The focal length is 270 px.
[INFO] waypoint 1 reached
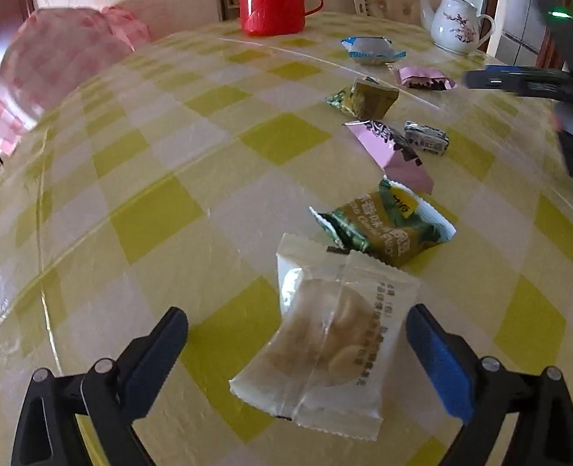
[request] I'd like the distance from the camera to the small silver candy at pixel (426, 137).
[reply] About 17.7 cm from the camera.
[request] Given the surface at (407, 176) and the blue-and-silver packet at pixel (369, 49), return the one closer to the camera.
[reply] That's the surface at (407, 176).
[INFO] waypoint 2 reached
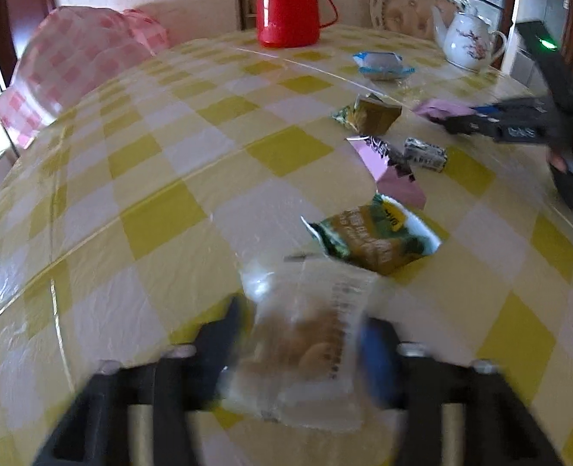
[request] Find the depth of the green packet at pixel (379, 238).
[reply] Estimated at 12.6 cm.
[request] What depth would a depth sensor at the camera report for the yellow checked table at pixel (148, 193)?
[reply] About 18.6 cm.
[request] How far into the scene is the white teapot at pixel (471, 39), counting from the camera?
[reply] Depth: 35.6 cm.
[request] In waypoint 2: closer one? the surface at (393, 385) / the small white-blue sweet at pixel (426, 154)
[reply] The surface at (393, 385) is the nearer one.
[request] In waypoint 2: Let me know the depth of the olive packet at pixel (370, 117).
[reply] I'd say 19.7 cm.
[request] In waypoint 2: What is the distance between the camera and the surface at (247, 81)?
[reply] About 32.2 cm from the camera.
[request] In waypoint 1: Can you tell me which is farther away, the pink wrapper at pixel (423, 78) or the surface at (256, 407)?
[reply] the pink wrapper at pixel (423, 78)
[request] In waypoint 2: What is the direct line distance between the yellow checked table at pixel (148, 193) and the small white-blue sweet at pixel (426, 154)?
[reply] Just about 22.2 cm.
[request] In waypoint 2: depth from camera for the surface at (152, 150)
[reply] Close to 22.7 cm.
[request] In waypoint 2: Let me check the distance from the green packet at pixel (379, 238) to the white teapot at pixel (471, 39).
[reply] That's roughly 60.1 cm.
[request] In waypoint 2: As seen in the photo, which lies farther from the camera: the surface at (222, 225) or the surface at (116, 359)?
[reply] I think the surface at (222, 225).
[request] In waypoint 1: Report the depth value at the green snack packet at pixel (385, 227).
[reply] 11.7 cm or so.
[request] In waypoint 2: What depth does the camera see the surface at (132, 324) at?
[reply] The camera is 12.2 cm from the surface at (132, 324).
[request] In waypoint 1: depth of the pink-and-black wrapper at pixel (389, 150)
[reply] It's roughly 14.3 cm from the lens.
